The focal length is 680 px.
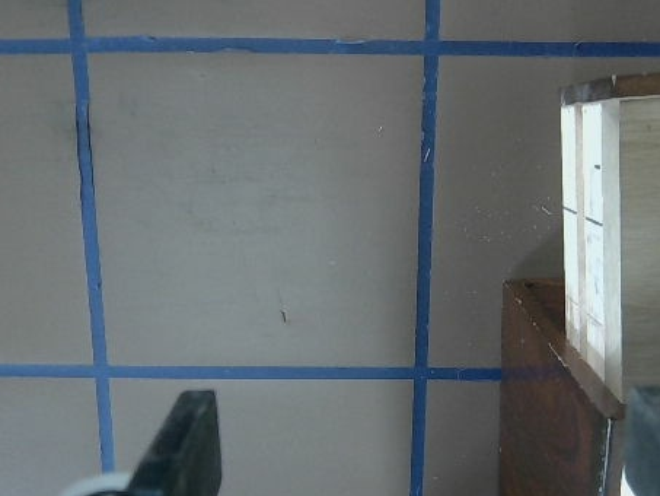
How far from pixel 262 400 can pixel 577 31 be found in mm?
349

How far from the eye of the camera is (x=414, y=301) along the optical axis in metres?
0.499

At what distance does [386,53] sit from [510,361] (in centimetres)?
22.9

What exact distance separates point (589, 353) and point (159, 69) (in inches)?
13.00

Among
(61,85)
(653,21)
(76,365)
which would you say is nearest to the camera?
(653,21)

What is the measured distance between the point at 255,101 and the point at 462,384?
10.11 inches

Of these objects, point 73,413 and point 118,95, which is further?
point 73,413

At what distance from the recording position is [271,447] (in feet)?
1.743

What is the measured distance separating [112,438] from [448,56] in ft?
1.239

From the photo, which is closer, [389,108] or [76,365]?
[389,108]

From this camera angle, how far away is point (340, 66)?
0.463 meters

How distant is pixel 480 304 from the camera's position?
19.54 inches

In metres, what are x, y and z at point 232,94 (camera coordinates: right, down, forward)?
(-0.067, -0.106, 0.471)

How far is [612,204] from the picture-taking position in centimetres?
30.1

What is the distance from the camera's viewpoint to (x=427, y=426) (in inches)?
20.52

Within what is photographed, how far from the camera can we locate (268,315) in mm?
507

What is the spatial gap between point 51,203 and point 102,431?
177 mm

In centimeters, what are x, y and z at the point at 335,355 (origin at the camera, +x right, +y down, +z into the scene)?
(0.5, 8.0, 51.1)

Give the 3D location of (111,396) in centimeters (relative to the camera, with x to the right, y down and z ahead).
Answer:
(-16.4, 11.1, 52.8)

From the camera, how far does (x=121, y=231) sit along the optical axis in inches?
19.59

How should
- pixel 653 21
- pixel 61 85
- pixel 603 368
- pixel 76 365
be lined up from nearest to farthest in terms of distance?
pixel 603 368 < pixel 653 21 < pixel 61 85 < pixel 76 365

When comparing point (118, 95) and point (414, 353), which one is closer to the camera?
point (118, 95)

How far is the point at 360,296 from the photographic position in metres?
0.500
